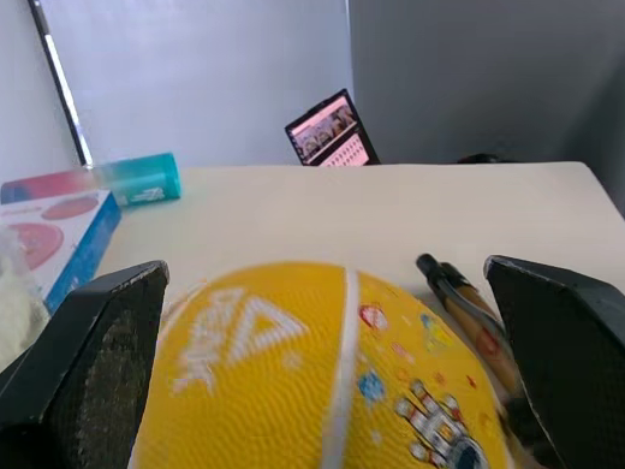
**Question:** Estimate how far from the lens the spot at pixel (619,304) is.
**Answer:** Estimated at 7.3 centimetres.

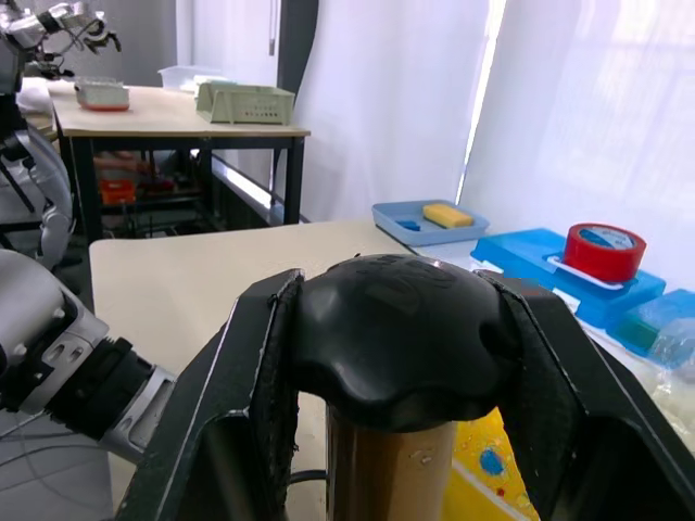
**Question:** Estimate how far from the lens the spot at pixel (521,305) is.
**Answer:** Estimated at 7.6 centimetres.

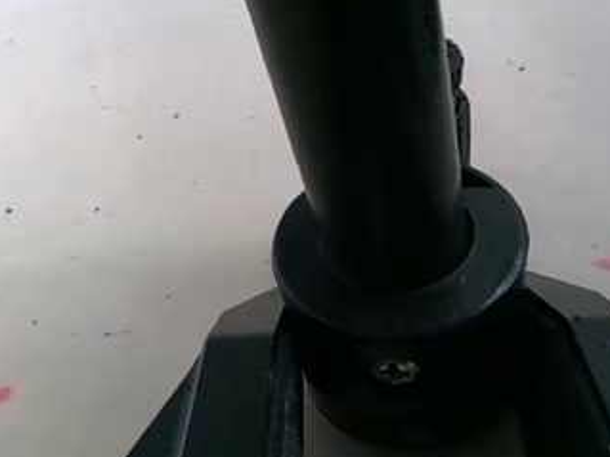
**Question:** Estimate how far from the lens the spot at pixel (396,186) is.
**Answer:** Estimated at 7.0 centimetres.

